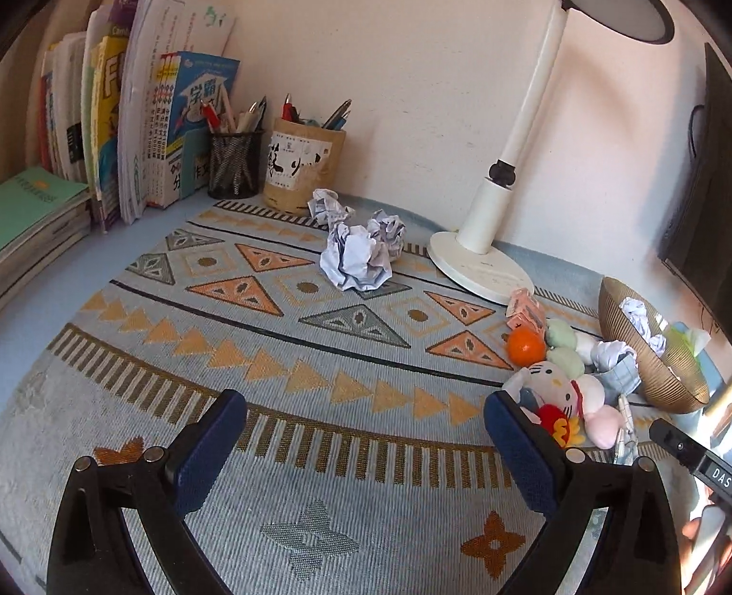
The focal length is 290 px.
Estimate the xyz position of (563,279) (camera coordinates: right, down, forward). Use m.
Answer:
(0.353, -0.035, 0.440)

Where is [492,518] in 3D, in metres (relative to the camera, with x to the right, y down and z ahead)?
(0.072, 0.124, 0.120)

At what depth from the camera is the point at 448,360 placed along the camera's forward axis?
219mm

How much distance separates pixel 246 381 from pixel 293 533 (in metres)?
0.091

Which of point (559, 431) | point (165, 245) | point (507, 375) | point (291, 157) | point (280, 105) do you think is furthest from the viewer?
point (280, 105)

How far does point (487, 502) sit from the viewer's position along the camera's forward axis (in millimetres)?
128

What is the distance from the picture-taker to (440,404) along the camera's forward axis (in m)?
0.182

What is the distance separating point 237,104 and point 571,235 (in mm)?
592

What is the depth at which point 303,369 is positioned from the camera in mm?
179

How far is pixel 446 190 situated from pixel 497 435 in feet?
1.285

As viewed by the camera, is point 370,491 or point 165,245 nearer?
point 370,491

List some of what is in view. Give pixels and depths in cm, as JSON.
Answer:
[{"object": "white cat plush", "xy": [552, 381], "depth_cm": 17.1}]

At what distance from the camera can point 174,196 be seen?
318 mm

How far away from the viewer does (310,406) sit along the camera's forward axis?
159 mm

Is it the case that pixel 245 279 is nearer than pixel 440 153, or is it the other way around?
pixel 245 279

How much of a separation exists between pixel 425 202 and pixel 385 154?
94 millimetres

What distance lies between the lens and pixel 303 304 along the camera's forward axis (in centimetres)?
22.8

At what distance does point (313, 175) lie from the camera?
0.333m
